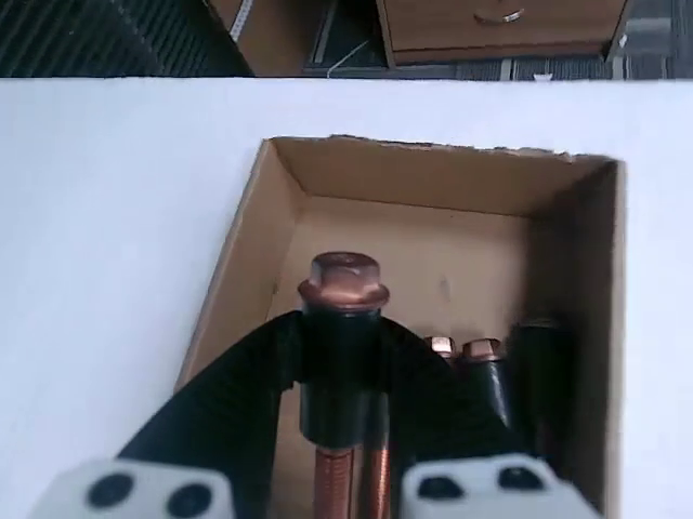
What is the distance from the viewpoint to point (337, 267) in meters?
0.123

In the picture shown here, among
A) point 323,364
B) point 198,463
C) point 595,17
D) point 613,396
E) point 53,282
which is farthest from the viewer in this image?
point 595,17

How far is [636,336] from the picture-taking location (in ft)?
0.688

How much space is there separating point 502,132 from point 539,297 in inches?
3.90

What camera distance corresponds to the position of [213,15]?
95.1 cm

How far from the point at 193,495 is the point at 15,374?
259 mm

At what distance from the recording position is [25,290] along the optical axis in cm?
29.5

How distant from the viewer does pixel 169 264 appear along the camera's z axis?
28.0 cm

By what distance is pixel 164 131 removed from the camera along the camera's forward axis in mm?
328

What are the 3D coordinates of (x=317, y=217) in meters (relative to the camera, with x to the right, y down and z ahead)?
(-0.021, -0.023, 0.268)

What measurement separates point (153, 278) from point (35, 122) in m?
0.186

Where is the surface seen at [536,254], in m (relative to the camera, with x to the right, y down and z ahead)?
(0.086, -0.002, 0.232)

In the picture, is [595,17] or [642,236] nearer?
[642,236]

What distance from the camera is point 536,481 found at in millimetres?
77

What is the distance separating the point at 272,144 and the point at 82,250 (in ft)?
0.493

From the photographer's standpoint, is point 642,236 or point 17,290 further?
point 17,290

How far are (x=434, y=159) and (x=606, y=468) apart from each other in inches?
5.36

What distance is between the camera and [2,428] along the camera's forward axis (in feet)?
0.848

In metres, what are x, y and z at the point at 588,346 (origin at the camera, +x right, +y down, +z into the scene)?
(0.085, 0.032, 0.180)

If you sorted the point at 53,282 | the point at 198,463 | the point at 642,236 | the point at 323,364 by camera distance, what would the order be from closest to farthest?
1. the point at 198,463
2. the point at 323,364
3. the point at 642,236
4. the point at 53,282

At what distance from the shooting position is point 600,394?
0.160 metres

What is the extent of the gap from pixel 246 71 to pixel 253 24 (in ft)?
0.330

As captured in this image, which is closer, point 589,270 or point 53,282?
point 589,270
